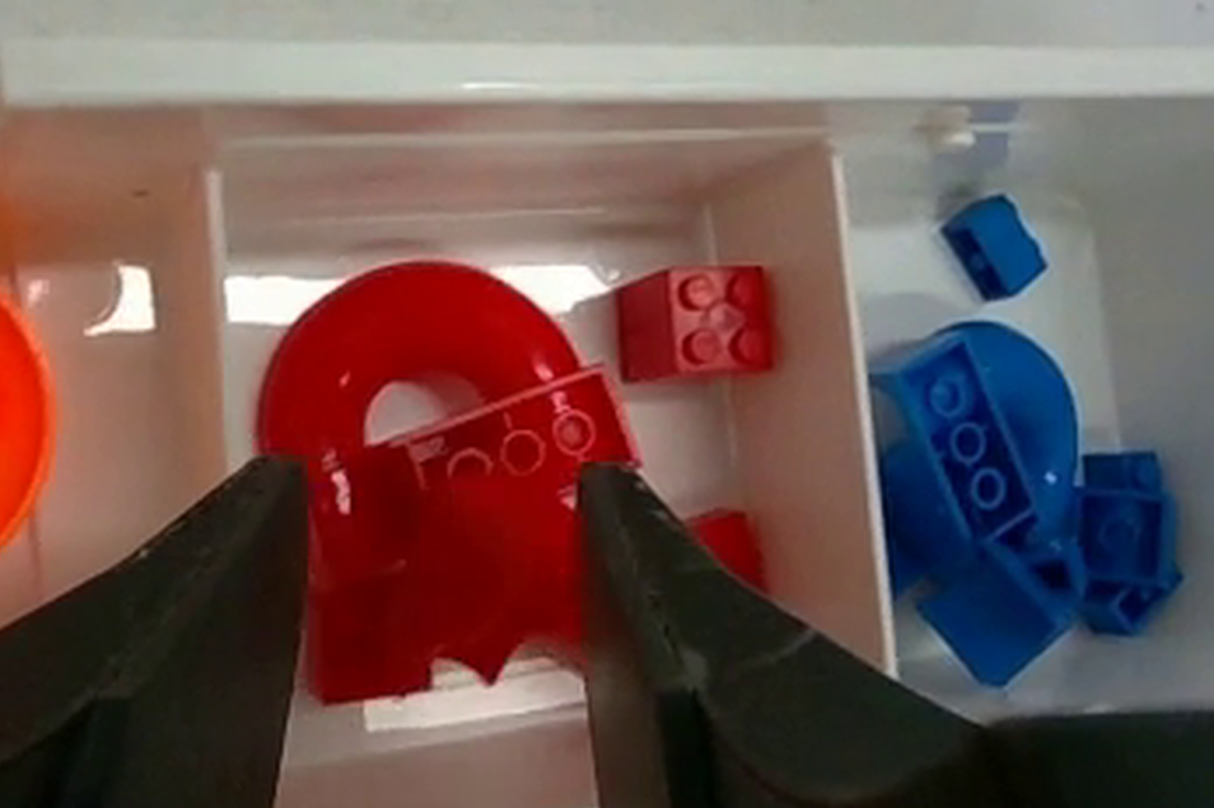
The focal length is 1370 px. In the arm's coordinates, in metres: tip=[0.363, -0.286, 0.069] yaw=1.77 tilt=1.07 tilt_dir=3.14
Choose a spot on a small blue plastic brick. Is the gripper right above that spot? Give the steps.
Small blue plastic brick: at (988, 236)
Where the gripper would land: (376, 500)
Error right in the picture ≈ 0.109 m
Error up in the picture ≈ 0.045 m
Picture right, in the arm's axes = (cos(yaw), sin(yaw)) = (cos(1.77), sin(1.77)) = (-0.198, 0.980)
Picture up, in the arm's axes = (-sin(yaw), cos(yaw)) = (-0.980, -0.198)
Move = error right * picture right + error up * picture up = 0.109 * (-0.198, 0.980) + 0.045 * (-0.980, -0.198) = (-0.066, 0.098) m
Goal = tip + move = (0.363, -0.286) + (-0.066, 0.098) = (0.297, -0.188) m
Length of the move = sqrt((-0.066)^2 + 0.098^2) = 0.118 m
Lined up (within 0.02 m)? 0.118 >= 0.02, so no
